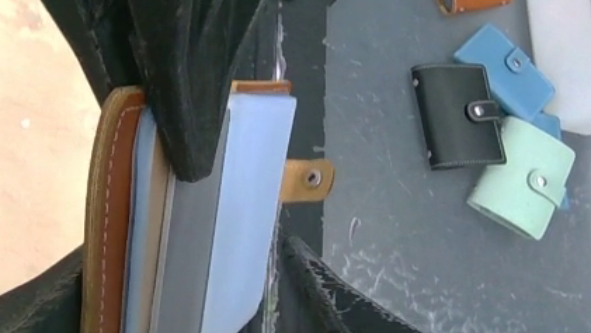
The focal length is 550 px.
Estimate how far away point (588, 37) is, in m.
0.565
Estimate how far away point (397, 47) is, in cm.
54.9
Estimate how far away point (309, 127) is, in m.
0.481
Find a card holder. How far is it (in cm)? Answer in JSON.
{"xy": [518, 194], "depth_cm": 52.8}
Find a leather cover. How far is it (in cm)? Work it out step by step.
Pixel: (459, 110)
Opposite edges: (450, 65), (469, 165)
Size in the image = √((469 − 450)² + (165 − 65)²) = 102 px
Physical size ≈ 10.2 cm
Distance from the camera = focal length × physical size ÷ size in the image = 550 × 10.2 ÷ 102 = 55.0 cm
